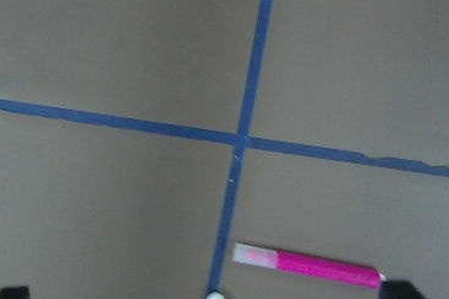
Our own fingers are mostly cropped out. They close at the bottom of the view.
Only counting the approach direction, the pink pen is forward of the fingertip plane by 32 cm.
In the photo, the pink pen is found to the right of the gripper.
